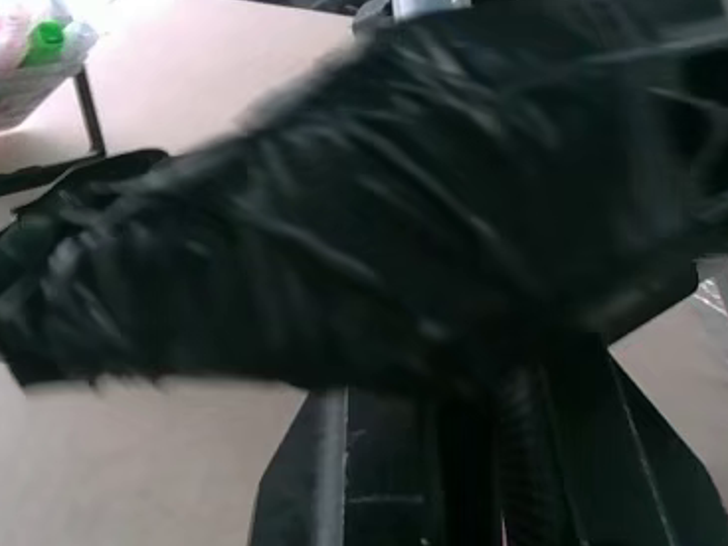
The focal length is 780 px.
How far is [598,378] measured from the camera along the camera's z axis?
0.234ft

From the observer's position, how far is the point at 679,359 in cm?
32.3

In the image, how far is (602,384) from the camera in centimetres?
7.1

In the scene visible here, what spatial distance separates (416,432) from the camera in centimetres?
6.6

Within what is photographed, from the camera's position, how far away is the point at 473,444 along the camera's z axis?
0.074 m

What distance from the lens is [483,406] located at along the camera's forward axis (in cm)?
7.5

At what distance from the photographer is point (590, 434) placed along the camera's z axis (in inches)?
2.59

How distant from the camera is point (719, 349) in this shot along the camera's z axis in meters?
0.330

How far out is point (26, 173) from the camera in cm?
31.4
